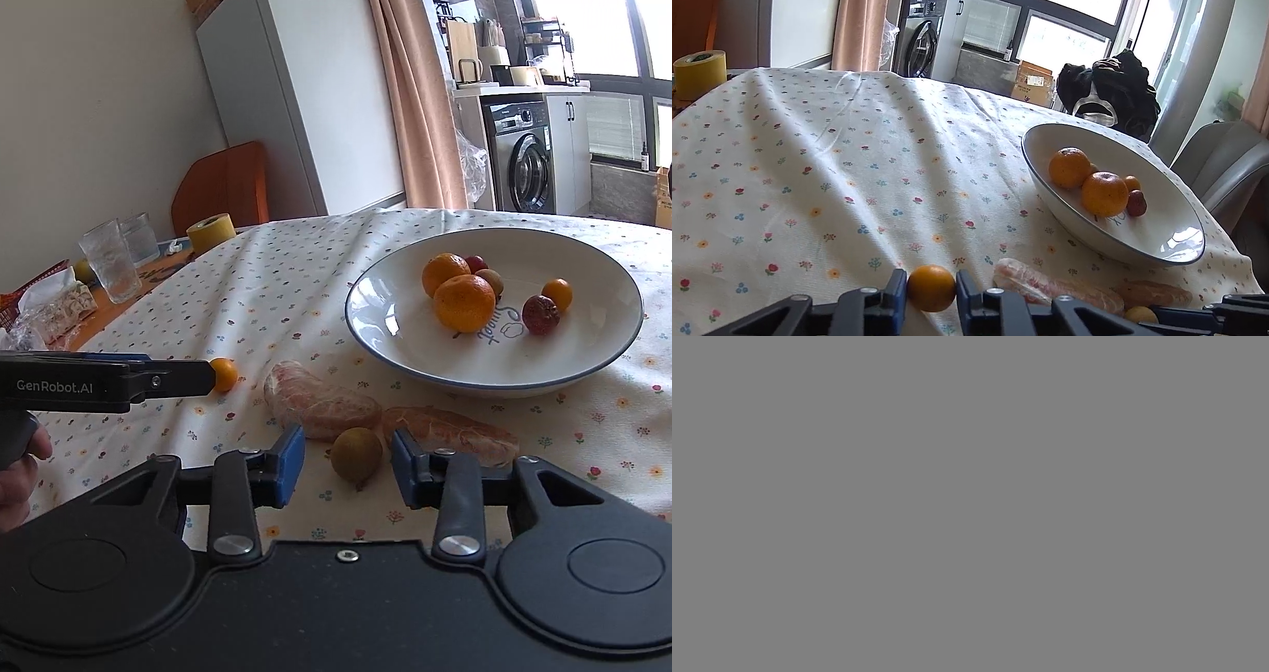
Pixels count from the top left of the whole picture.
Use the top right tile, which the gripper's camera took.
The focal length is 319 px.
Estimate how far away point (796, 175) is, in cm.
22.3
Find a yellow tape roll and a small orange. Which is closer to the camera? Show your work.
Yellow tape roll: at (700, 74), depth ≈ 30.7 cm
Small orange: at (932, 287), depth ≈ 13.5 cm
Depths: 13.5 < 30.7
Closer to the camera: small orange
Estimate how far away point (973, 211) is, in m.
0.235
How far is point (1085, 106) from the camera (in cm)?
110.7
